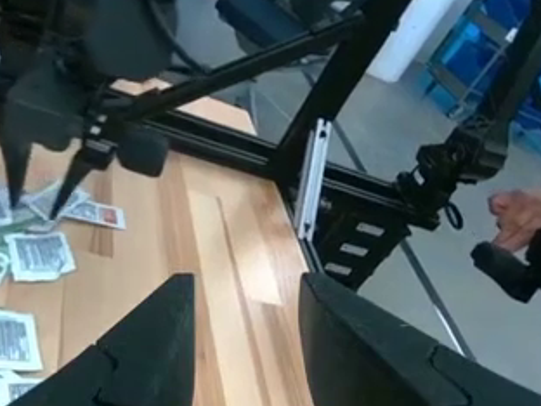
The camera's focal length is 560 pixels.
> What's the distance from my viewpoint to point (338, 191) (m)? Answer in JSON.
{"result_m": 0.792}
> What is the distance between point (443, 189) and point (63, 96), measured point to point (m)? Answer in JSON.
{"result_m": 0.604}
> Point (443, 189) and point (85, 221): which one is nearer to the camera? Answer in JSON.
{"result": "point (85, 221)"}
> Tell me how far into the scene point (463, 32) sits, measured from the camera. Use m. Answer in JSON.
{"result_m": 4.551}
